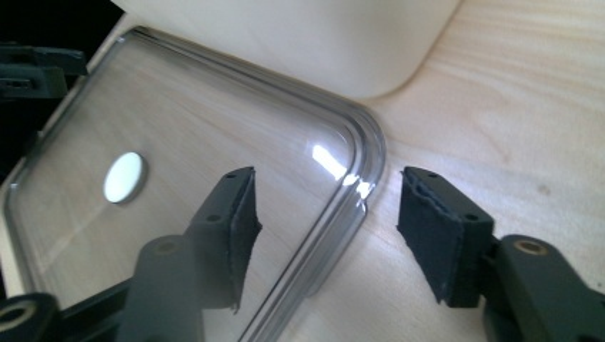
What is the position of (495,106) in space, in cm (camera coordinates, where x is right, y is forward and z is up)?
(7.4, 11.7, 2.4)

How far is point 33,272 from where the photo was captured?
0.748 feet

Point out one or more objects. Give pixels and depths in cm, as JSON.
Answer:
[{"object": "lid", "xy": [357, 185], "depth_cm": 13.1}]

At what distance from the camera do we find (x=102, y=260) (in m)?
0.20

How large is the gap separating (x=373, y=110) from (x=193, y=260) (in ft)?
0.34

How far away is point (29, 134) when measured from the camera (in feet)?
1.06

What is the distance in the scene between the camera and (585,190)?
0.10 m

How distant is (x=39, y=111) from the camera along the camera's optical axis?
0.32m

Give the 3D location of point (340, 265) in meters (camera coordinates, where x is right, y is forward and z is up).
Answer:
(0.015, 0.123, -0.038)

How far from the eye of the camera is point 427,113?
12.9cm

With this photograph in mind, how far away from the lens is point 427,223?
3.16 inches

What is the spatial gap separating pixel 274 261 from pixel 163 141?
123mm

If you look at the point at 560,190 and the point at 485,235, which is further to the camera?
the point at 560,190

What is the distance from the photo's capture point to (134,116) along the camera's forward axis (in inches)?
9.35

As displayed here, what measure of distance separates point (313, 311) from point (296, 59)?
105 mm

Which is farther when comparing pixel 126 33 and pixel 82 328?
pixel 126 33

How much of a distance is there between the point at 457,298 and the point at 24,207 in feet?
1.13

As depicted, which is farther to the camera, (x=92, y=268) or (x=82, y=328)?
(x=92, y=268)
